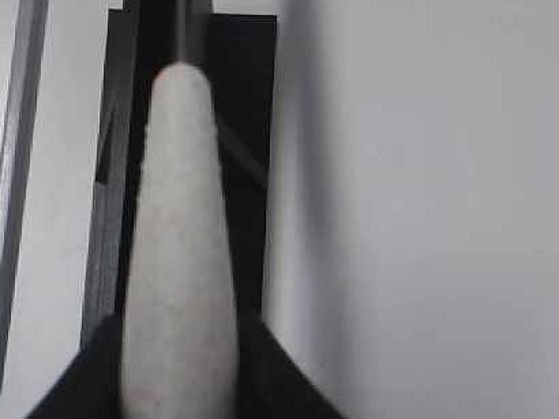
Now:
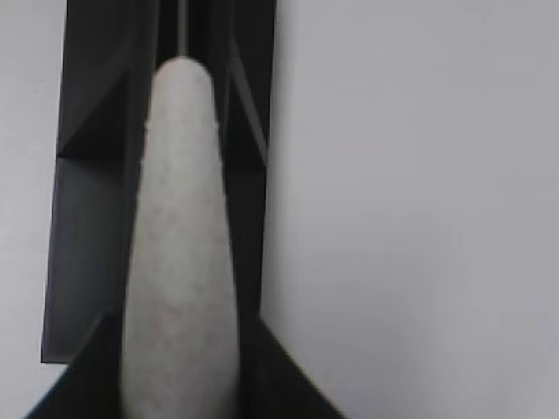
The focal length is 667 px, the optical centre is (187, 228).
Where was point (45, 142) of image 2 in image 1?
[86, 171]
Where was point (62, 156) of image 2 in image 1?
[98, 180]
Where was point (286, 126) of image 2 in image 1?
[285, 155]
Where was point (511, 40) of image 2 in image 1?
[483, 79]
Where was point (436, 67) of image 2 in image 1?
[416, 104]
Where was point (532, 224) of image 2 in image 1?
[505, 238]
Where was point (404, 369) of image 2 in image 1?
[389, 363]
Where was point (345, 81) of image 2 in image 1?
[335, 117]
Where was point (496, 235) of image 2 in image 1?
[472, 247]
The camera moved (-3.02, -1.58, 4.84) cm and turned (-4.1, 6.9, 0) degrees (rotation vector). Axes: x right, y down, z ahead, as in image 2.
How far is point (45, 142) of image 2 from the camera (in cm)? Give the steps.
In image 1: (86, 171)
Lens distortion: small
Without the rotation = (86, 171) rotated by (4.1, -6.9, 0) degrees = (1, 120)
Shift in x = 1 - 45 = -44 px
Pixels from centre = 1 - 187 = -186 px
Depth = (focal length * move right - pixels from centre * move ahead) / shift = (667 * (-3.02) - (-186) * 4.84) / (-44) = (-2014.34 - (-900.24)) / (-44) = -1114.1 / (-44) = 25.3 cm
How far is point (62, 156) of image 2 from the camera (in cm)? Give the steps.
In image 1: (98, 180)
Lens distortion: small
Without the rotation = (98, 180) rotated by (4.1, -6.9, 0) degrees = (13, 130)
Shift in x = 13 - 62 = -49 px
Pixels from centre = 13 - 187 = -174 px
Depth = (focal length * move right - pixels from centre * move ahead) / shift = (667 * (-3.02) - (-174) * 4.84) / (-49) = (-2014.34 - (-842.16)) / (-49) = -1172.18 / (-49) = 23.9 cm
